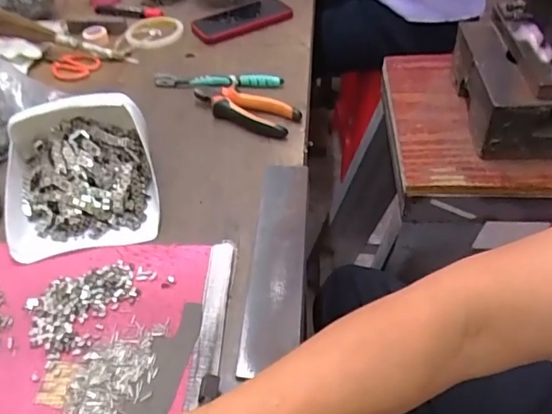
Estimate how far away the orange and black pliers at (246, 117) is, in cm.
64.7
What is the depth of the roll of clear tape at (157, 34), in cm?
84.9
